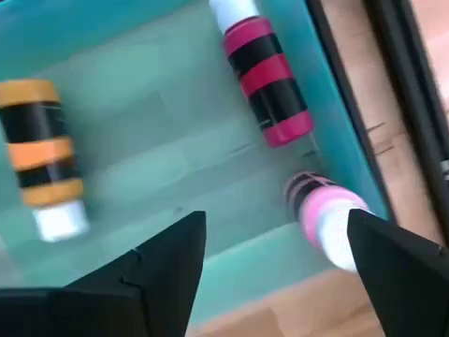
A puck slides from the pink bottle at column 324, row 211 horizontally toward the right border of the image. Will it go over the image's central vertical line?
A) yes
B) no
B) no
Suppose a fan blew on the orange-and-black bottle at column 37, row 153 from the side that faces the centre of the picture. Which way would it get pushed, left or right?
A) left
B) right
A) left
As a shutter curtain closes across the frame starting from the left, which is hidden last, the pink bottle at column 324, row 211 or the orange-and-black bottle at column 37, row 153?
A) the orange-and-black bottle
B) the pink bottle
B) the pink bottle
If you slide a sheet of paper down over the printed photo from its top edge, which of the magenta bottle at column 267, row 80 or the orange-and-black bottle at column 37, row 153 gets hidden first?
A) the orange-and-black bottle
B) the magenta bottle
B) the magenta bottle
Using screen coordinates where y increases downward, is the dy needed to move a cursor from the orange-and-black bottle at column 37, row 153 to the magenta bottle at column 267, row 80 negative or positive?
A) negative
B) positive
A) negative
